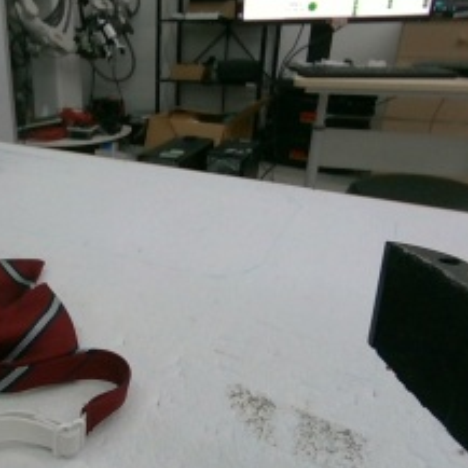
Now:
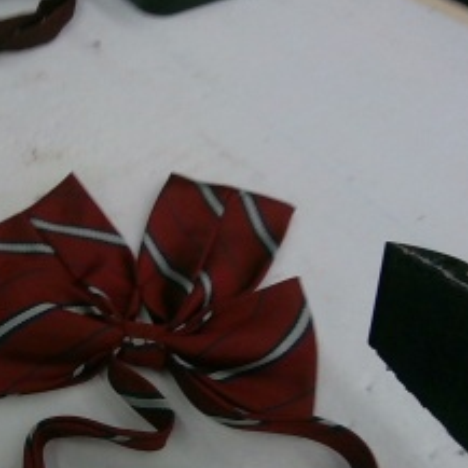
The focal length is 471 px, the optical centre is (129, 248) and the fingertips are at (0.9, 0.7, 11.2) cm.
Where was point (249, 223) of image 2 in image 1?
[8, 276]
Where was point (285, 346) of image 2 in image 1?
[43, 322]
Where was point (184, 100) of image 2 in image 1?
out of view
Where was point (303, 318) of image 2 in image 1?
[54, 305]
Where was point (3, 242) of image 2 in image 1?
out of view
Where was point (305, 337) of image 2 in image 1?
[58, 314]
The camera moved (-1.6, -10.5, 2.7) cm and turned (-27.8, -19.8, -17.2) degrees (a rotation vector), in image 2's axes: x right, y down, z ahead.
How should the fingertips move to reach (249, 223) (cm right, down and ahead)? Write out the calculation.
Match in image 1: (8, 276)
Lens distortion: small
With the camera's turn undone = (8, 276) rotated by (27.8, 19.8, 17.2) degrees = (204, 22)
Parallax in y = 22 - 223 = -201 px
Pixels from centre = 22 - 248 = -226 px
Depth = (focal length * move down - pixels from centre * move ahead) / parallax = (471 * (-10.5) - (-226) * 2.7) / (-201) = (-4945.5 - (-610.2)) / (-201) = -4335.3 / (-201) = 21.6 cm
Right of the camera = (x - centre x) * depth / focal length = (249 - 129) * 21.6 / 471 = 5.5 cm
Down from the camera = (y - centre y) * depth / focal length = (223 - 248) * 21.6 / 471 = -1.1 cm
Offset = (right, down, depth) - fingertips = (5.5, -1.1, 21.6) - (0.9, 0.7, 11.2) = (4.6, -1.8, 10.4) cm
Would the fingertips close on that exact spot? no
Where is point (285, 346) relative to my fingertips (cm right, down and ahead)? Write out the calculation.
Match in image 1: (43, 322)
Lens distortion: small
With the camera's turn undone = (43, 322) rotated by (27.8, 19.8, 17.2) degrees = (226, 83)
Parallax in y = 83 - 346 = -263 px
Pixels from centre = 83 - 248 = -165 px
Depth = (focal length * move down - pixels from centre * move ahead) / parallax = (471 * (-10.5) - (-165) * 2.7) / (-263) = (-4945.5 - (-445.5)) / (-263) = -4500 / (-263) = 17.1 cm
Right of the camera = (x - centre x) * depth / focal length = (285 - 129) * 17.1 / 471 = 5.7 cm
Down from the camera = (y - centre y) * depth / focal length = (346 - 248) * 17.1 / 471 = 3.6 cm
Offset = (right, down, depth) - fingertips = (5.7, 3.6, 17.1) - (0.9, 0.7, 11.2) = (4.8, 2.9, 5.9) cm
Would the fingertips close on that exact spot? no
